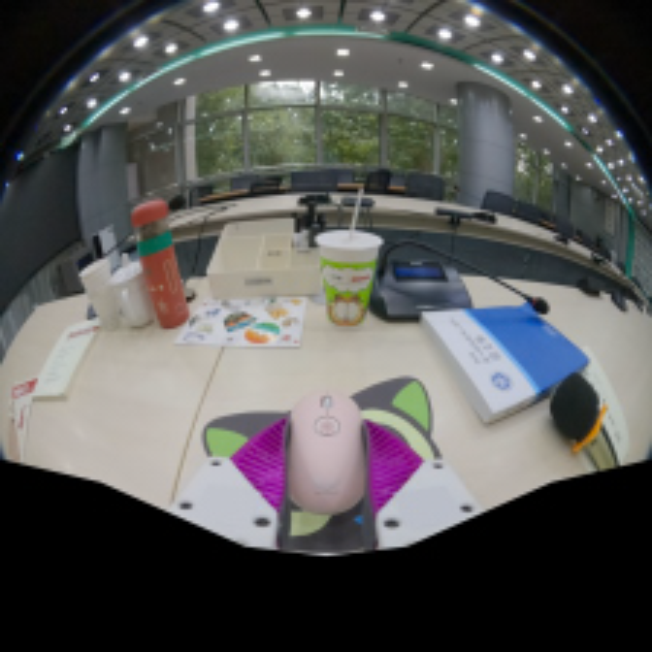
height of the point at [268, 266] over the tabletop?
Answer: 0.053m
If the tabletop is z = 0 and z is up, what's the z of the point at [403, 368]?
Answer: 0.000m
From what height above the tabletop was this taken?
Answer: 0.231m
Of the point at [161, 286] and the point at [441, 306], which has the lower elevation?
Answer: the point at [441, 306]
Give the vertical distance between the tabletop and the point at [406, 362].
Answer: 0.000m
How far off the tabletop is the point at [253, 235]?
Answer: 0.096m
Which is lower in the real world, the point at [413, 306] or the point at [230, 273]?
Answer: the point at [413, 306]
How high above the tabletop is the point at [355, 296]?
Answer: 0.062m
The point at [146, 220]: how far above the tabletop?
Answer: 0.195m
